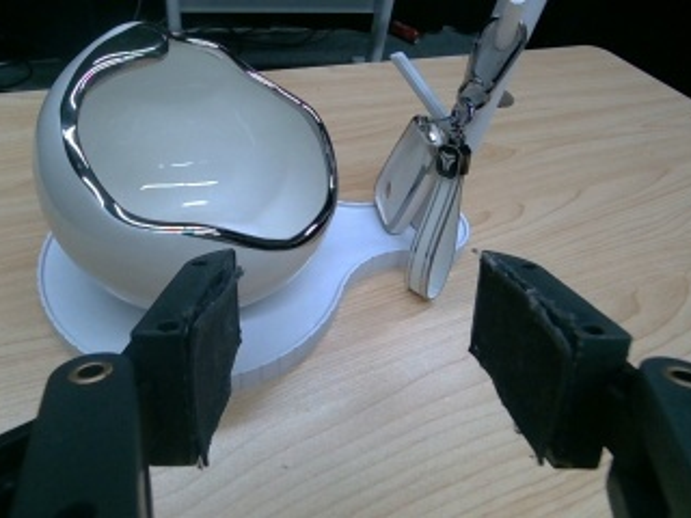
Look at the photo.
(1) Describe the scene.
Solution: A round white bowl with a wavy silver rim sits on a white base on a light wooden table. Beside it, a white and silver keychain hangs from a white stand. Two black gripper jaws reach in from the bottom of the view.
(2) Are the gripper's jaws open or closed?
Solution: The gripper's jaws are open, with a wide gap between them.
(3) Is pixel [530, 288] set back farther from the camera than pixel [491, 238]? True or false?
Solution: false
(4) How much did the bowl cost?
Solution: Can't tell from the photo.
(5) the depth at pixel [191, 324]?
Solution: 7.2 cm
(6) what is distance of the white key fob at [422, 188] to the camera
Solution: 27.1 cm
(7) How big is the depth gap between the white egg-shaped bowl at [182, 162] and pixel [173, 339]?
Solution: 18.5 cm
